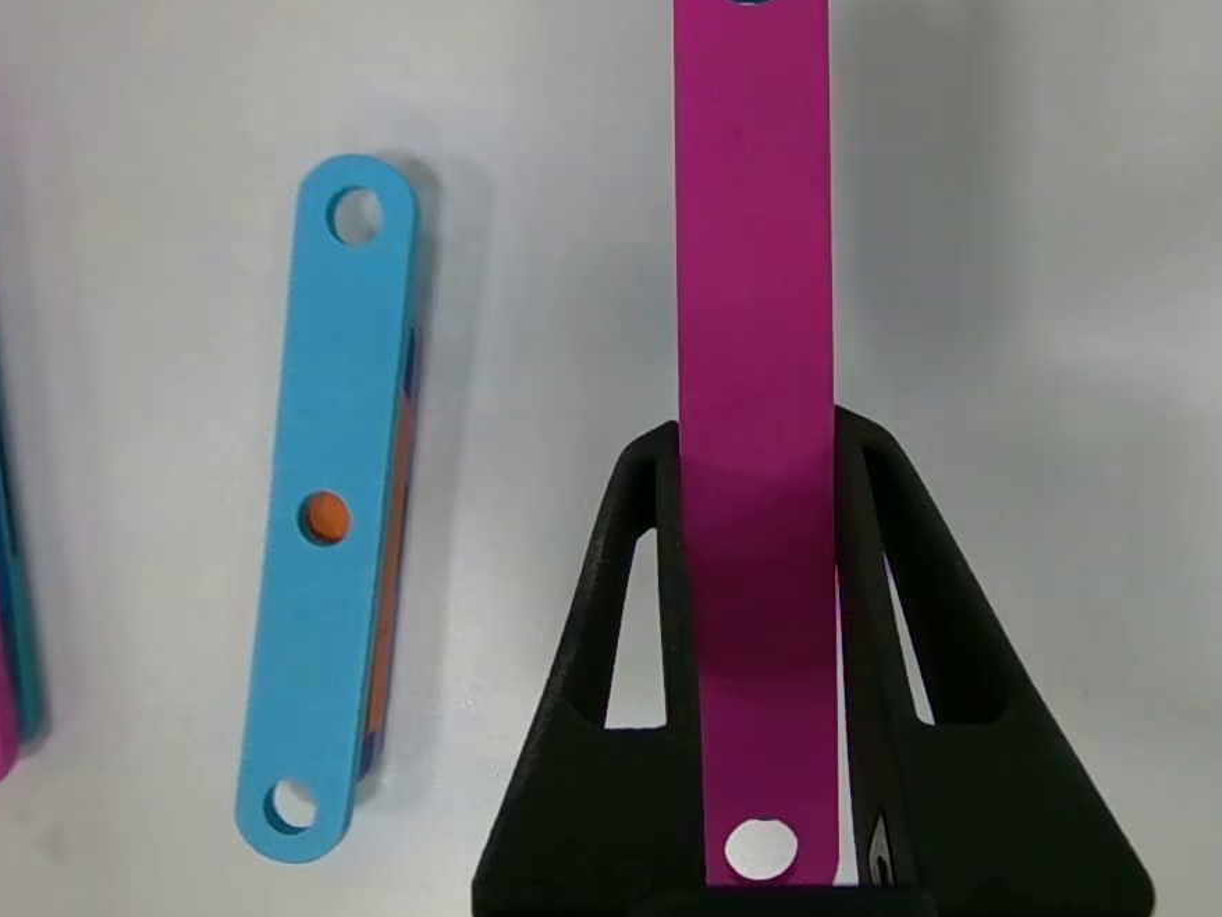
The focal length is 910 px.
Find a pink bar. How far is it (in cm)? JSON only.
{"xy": [753, 49], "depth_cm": 11.6}
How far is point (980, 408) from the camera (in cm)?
15.1
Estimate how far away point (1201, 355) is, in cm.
14.7
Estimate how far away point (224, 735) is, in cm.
16.8
